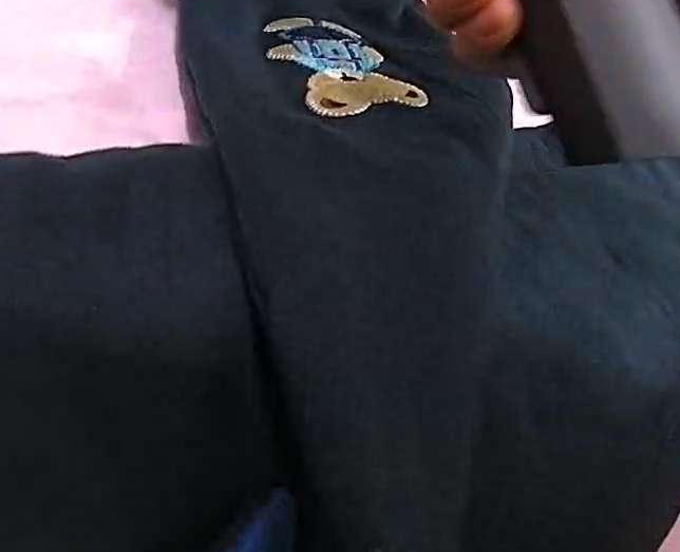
Can you tell if the pants at (85,385) is more than 2 in away from the camera? Yes or no?
Yes
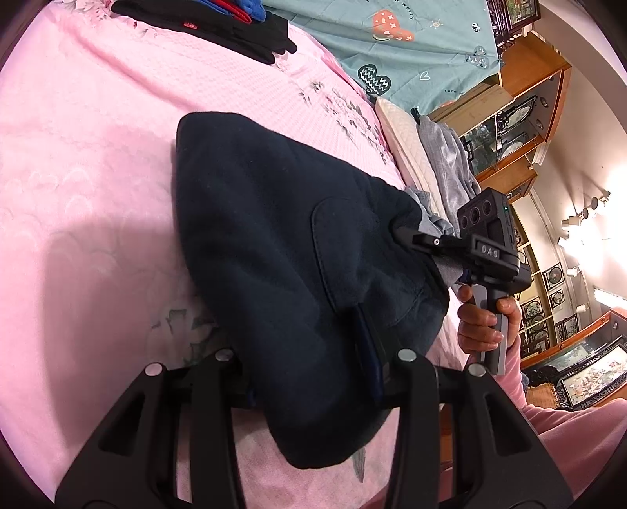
Can you tell if the grey garment at (447,165) is more than 20 in away from the camera? Yes or no?
Yes
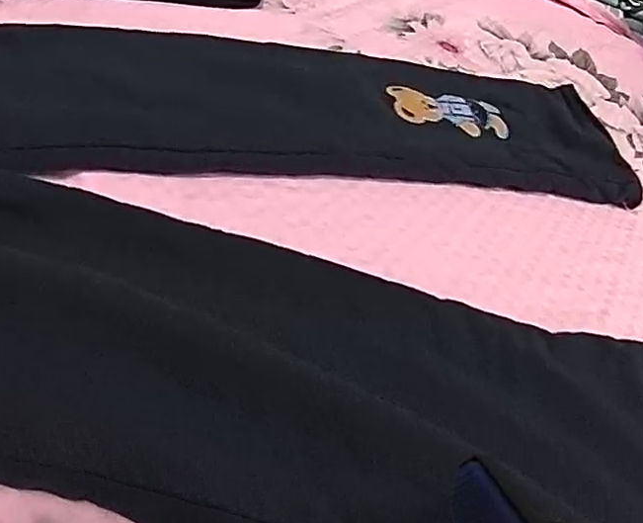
Can you tell if the pants at (114,319) is more than 5 in away from the camera? Yes or no?
Yes
